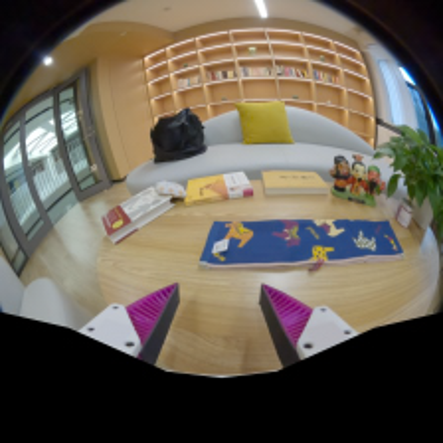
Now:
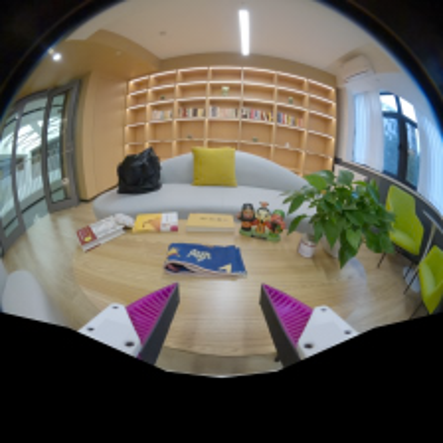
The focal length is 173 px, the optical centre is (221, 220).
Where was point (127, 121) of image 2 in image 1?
[151, 94]
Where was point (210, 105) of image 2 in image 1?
[240, 66]
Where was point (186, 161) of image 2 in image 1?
[231, 119]
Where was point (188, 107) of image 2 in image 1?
[217, 71]
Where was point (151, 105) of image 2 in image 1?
[174, 75]
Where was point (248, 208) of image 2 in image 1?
[342, 162]
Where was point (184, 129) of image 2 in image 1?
[217, 92]
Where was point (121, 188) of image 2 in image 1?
[158, 156]
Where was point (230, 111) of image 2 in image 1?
[263, 70]
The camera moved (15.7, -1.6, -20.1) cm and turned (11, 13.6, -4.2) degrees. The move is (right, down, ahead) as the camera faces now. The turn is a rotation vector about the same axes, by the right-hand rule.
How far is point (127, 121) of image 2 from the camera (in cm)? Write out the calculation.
In image 1: (151, 94)
Lens distortion: too large to triangulate
Depth ≈ 249.2 cm
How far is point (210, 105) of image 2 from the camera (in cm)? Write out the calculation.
In image 1: (240, 66)
Lens distortion: too large to triangulate
Depth ≈ 255.3 cm
